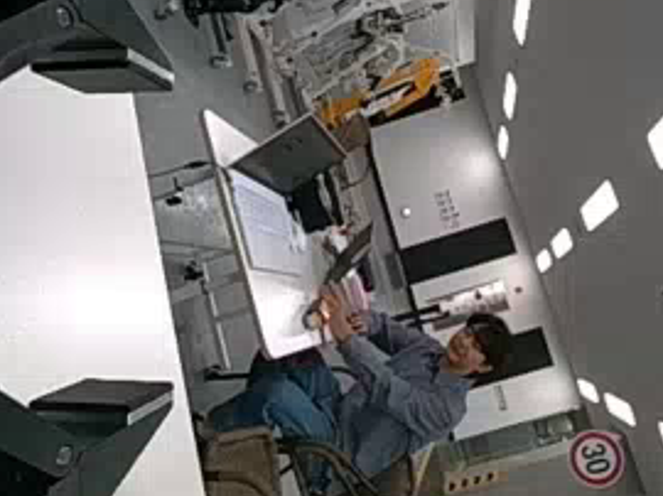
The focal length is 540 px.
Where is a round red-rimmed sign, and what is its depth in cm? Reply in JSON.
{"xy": [597, 450], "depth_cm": 441.3}
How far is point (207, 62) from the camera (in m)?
3.386
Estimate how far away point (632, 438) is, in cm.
697.9
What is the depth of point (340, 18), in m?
4.983
